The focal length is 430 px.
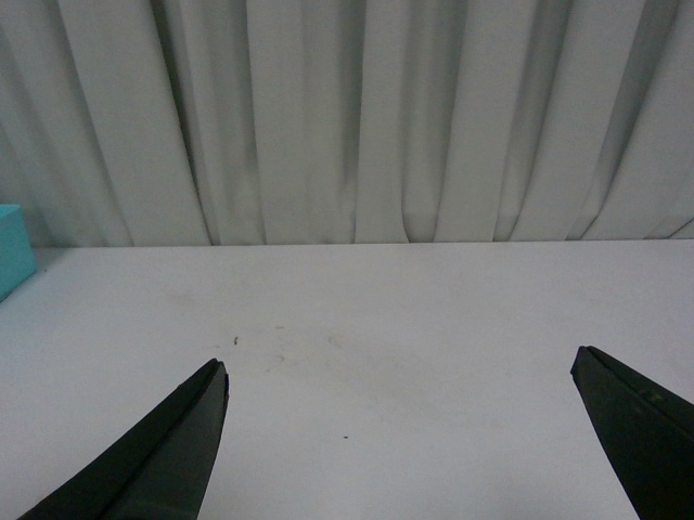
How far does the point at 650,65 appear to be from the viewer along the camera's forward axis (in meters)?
0.543

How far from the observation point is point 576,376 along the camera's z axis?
102mm

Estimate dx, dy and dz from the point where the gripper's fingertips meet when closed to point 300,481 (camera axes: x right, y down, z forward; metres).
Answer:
(-0.046, 0.153, 0.247)

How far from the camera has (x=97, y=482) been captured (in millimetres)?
65

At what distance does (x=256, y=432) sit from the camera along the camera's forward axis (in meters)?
0.390

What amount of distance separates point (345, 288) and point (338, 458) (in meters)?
0.263

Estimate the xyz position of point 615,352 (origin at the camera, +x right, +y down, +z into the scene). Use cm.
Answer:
(29.8, 9.8, 47.7)

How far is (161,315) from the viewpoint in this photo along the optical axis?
0.540 metres

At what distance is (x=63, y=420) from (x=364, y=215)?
43.6 centimetres

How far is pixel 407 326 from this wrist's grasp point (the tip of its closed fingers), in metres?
0.424

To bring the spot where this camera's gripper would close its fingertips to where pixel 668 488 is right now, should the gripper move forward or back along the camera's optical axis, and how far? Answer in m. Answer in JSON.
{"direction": "back", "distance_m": 0.026}

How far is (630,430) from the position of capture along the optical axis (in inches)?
3.22

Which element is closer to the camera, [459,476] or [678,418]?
[678,418]

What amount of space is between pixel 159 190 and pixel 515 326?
507 millimetres

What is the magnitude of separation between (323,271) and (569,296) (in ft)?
1.113

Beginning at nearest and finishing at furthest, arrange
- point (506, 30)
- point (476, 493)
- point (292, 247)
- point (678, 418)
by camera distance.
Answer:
point (678, 418) → point (476, 493) → point (506, 30) → point (292, 247)

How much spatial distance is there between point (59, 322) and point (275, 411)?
0.320m

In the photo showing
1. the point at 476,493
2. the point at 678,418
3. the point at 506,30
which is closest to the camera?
the point at 678,418

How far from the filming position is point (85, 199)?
0.622m

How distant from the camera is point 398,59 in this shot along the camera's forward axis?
516 mm

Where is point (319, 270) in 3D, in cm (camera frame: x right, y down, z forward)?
(-4.1, 0.7, 63.4)

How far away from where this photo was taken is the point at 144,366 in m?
0.464

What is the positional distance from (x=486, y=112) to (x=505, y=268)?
226 mm

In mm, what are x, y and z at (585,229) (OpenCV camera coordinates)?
(371, -56, 670)

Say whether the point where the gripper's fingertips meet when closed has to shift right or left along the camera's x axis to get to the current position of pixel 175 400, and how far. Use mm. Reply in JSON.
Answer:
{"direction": "left", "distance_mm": 41}

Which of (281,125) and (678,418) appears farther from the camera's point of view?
(281,125)

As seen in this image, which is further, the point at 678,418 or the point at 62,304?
the point at 62,304
